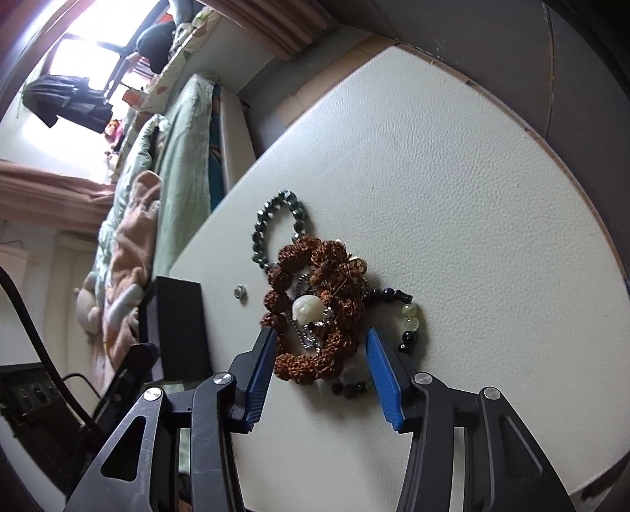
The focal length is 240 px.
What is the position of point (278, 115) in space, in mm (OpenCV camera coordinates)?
(-203, -786, 1037)

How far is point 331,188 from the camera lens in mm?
169

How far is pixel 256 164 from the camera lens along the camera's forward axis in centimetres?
23.9

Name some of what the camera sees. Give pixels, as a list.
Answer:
- brown seed-bead bracelet (315, 299)

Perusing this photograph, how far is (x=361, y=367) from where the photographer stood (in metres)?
0.13

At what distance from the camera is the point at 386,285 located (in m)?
0.13

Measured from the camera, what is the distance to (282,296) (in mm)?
158

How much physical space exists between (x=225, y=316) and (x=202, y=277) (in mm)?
74

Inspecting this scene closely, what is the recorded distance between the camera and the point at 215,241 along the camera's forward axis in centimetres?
26.4

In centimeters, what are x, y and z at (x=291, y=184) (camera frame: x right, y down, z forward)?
(-2.3, -7.4, 19.7)

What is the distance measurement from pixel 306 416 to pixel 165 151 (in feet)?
2.97

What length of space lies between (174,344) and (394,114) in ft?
0.94

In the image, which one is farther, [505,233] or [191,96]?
[191,96]

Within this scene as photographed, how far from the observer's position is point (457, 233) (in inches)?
4.37

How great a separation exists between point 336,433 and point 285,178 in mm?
206

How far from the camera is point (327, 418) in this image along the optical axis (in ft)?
0.47

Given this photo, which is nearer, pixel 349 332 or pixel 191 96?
pixel 349 332
